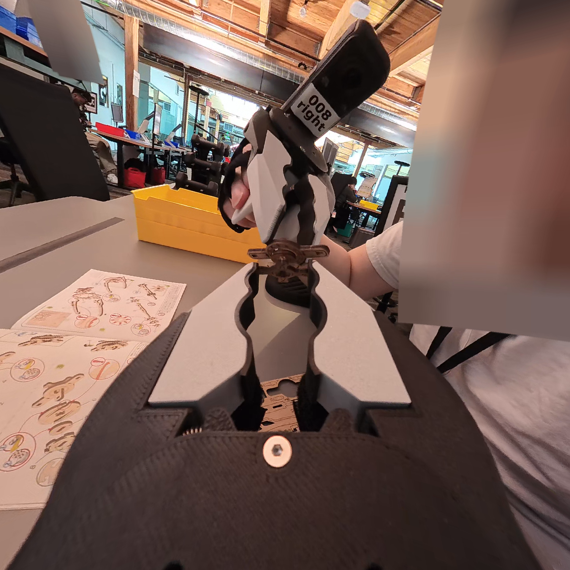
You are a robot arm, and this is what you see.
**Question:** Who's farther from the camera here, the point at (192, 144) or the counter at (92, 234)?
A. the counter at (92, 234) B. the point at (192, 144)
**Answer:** B.

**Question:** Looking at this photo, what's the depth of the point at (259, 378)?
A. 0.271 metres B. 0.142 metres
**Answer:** A.

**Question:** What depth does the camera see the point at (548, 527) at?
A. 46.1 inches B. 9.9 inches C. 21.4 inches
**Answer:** B.

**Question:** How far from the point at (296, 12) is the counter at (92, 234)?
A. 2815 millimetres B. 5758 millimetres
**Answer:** B.

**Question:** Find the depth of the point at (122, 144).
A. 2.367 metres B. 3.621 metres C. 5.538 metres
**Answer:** B.

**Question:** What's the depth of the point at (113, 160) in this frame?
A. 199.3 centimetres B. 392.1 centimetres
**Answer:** B.

